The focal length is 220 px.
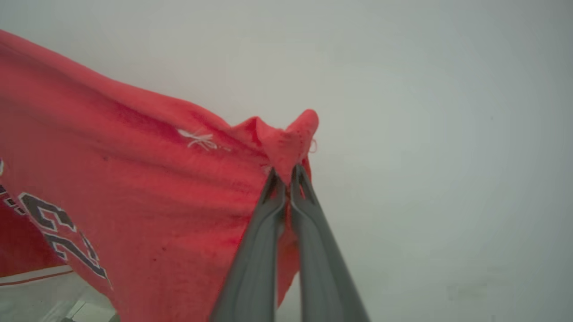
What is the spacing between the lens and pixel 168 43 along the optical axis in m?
0.275

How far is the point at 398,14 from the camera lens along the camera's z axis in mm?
243

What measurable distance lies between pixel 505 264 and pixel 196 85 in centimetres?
54.4

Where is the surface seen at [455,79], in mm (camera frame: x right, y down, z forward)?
(206, -96, 257)

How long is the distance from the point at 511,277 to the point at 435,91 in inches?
13.63

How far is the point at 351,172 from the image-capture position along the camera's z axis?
1.006 ft

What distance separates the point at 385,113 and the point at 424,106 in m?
0.048

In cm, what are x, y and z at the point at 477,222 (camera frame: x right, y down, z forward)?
(28.4, 9.4, 31.2)

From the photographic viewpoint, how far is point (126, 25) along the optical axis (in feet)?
0.892

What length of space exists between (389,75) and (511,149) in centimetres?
19.4

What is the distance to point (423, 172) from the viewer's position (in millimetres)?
296

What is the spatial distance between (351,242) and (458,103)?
0.243 metres

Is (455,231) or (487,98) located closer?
(487,98)

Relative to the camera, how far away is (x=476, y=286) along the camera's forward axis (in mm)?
349

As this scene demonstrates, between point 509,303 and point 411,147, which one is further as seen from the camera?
point 509,303

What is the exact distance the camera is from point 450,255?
0.334m

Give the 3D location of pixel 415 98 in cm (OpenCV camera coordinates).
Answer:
(16.2, -7.5, 26.8)

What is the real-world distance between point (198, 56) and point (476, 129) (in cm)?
36.8

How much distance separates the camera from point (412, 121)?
27.7 centimetres

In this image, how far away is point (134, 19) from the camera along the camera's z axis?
26.9 cm
